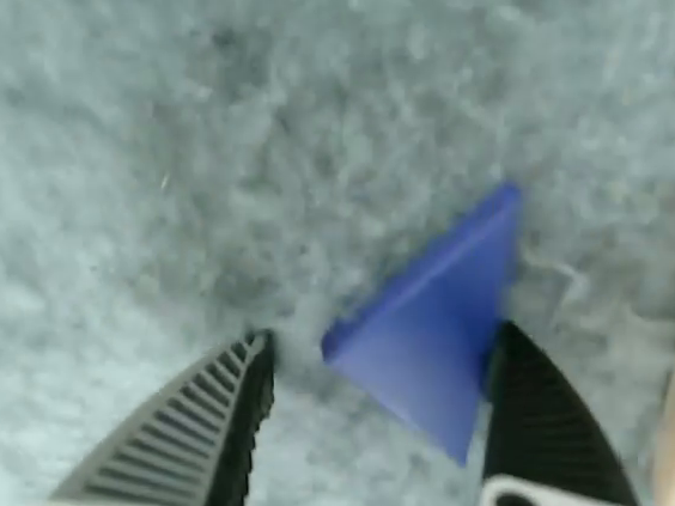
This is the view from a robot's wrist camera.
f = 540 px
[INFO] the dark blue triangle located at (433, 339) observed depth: 0.120 m.
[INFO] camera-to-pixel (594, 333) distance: 0.132 m.
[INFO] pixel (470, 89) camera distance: 0.103 m.
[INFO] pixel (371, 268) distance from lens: 0.121 m.
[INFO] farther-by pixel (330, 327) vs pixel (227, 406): 0.032 m.
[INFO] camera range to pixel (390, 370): 0.122 m.
